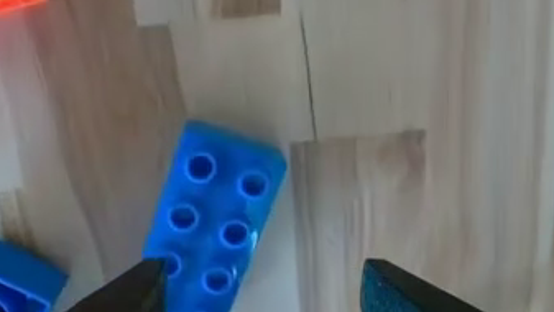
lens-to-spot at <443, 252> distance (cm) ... 19.0
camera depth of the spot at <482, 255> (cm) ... 19.2
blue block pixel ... <212, 229>
